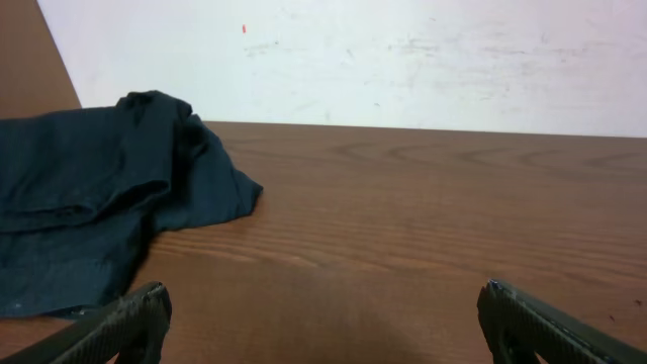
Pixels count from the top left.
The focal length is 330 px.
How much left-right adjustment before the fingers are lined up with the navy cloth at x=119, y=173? left by 20.7 centimetres
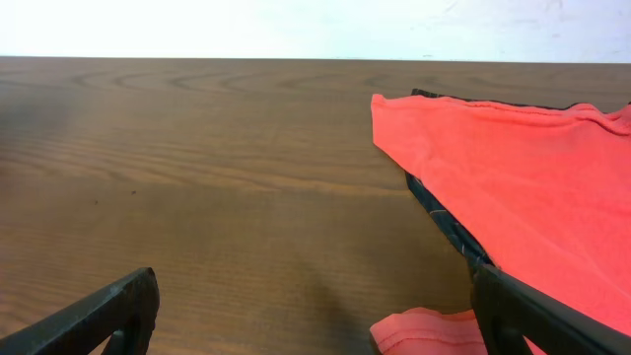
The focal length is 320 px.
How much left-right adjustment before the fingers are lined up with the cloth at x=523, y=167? right by 21.9 centimetres
